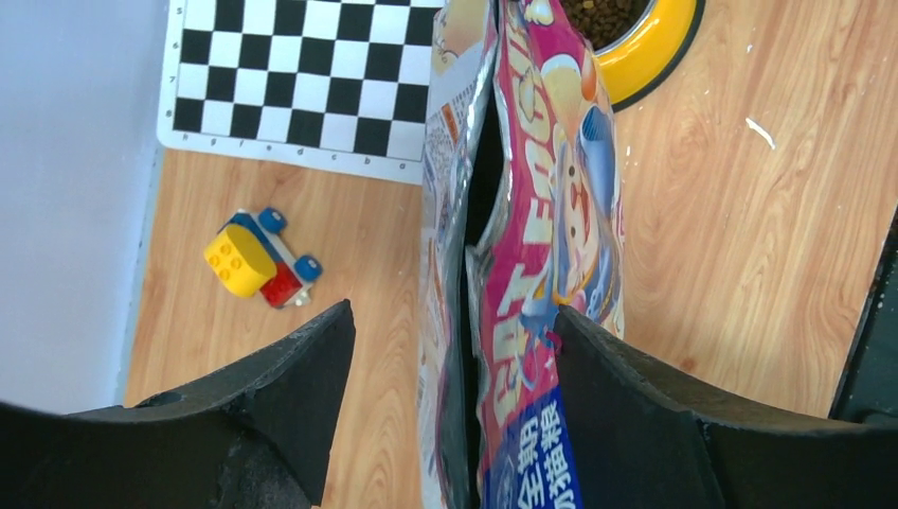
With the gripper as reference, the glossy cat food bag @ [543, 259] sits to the right.
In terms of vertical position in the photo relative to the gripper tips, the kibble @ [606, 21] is further up.
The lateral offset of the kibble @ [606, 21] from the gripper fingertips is 4.9 inches to the right.
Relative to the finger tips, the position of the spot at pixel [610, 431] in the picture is lower.
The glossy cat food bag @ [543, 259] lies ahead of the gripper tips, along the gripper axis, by 0.9 inches.
